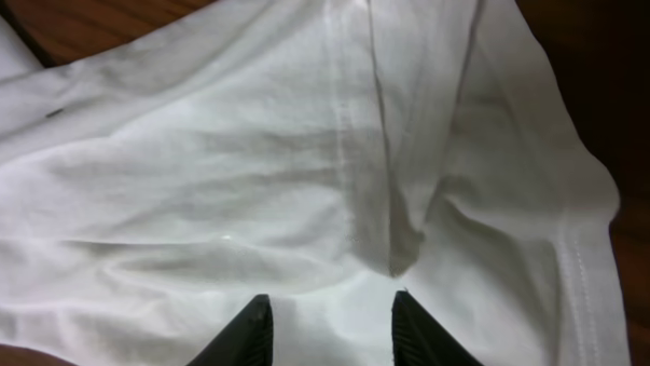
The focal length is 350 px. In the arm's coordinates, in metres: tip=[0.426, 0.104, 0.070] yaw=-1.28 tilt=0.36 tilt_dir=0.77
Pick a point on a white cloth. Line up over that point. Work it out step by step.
White cloth: at (317, 152)
Spot straight below the gripper: (358, 245)
Gap right in the picture ≈ -0.021 m
Gap up in the picture ≈ 0.046 m
Picture right, in the arm's axes = (cos(yaw), sin(yaw)) = (cos(-1.28), sin(-1.28)) = (0.287, -0.958)
Picture up, in the arm's axes = (-sin(yaw), cos(yaw)) = (0.958, 0.287)
Move = gap right × picture right + gap up × picture up = -0.021 × (0.287, -0.958) + 0.046 × (0.958, 0.287) = (0.038, 0.033) m
Goal = tip + move = (0.426, 0.104) + (0.038, 0.033) = (0.464, 0.137) m
Length of the move = √(0.038² + 0.033²) = 0.050 m
Lined up before moving (within 0.02 m)? 0.050 ≥ 0.02, so no
